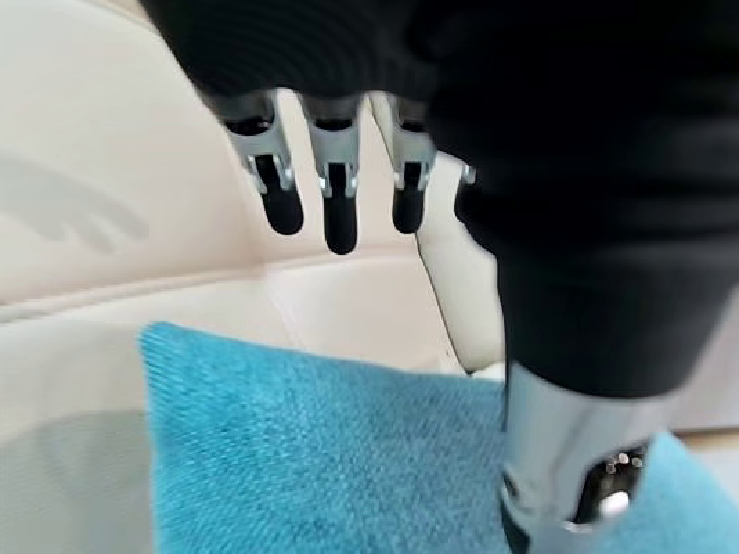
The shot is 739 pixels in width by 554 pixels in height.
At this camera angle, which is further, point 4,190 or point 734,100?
point 4,190

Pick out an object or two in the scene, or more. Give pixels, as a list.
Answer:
- cushion [342, 493]

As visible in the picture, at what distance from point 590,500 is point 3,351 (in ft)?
0.728

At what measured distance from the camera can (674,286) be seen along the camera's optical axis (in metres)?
0.049

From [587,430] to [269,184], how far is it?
0.134m

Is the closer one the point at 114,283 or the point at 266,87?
the point at 266,87

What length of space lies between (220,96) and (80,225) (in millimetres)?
181

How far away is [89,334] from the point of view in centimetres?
20.7

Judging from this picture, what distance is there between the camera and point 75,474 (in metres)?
0.181

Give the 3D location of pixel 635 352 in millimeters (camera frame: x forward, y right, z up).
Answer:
(54, 35, -10)

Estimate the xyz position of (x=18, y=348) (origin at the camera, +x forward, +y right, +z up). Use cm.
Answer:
(18.3, -15.1, -3.1)

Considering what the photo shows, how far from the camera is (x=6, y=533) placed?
6.16 inches

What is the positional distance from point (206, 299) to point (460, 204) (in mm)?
236

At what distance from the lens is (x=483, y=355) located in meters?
0.529

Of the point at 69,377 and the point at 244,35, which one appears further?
the point at 69,377

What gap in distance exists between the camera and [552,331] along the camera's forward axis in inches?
2.26

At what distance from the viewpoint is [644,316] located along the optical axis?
51 mm

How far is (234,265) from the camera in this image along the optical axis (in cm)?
29.7
